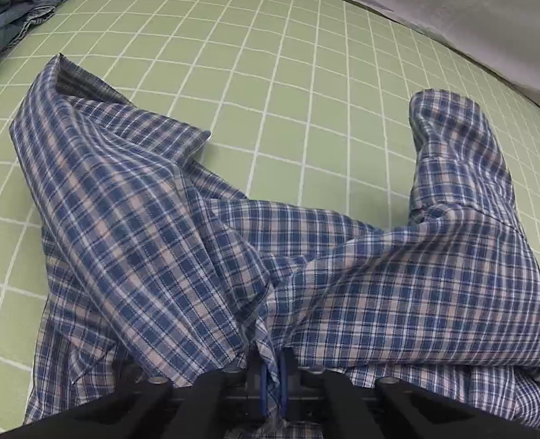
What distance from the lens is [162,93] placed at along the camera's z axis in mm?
272

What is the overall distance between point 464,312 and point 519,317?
0.05 metres

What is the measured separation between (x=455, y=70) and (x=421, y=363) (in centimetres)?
47.4

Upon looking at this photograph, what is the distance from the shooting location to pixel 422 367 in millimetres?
156

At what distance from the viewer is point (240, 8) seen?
36.6cm

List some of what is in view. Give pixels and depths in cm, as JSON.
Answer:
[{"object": "green mat", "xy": [296, 96], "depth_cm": 30.4}, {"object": "plaid shirt", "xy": [191, 236], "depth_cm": 14.5}]

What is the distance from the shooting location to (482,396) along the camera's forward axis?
152 millimetres

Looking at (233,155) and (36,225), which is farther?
(233,155)

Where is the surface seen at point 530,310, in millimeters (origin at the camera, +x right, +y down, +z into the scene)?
(161, 48, 155)

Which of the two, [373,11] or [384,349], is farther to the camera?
[373,11]

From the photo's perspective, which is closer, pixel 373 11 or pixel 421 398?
pixel 421 398

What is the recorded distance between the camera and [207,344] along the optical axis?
0.13 meters

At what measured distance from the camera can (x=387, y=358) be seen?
148 millimetres

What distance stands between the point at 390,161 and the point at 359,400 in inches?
10.08

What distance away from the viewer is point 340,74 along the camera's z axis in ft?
1.11

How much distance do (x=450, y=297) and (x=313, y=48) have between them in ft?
1.03

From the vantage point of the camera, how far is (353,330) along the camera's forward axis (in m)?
0.15

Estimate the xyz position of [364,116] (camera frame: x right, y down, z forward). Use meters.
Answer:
(0.092, -0.105, 0.314)
